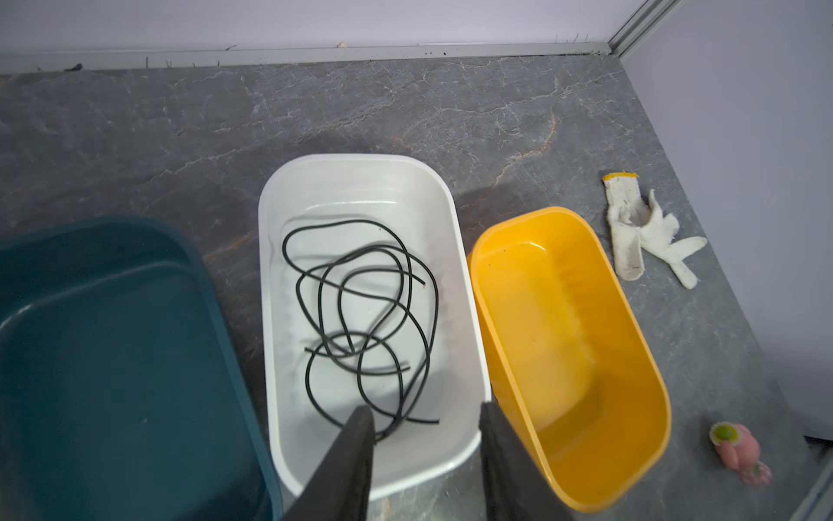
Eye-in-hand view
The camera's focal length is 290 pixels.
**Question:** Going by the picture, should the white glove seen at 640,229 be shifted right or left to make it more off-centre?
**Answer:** Right

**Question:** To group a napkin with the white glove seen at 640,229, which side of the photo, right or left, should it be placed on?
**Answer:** Right

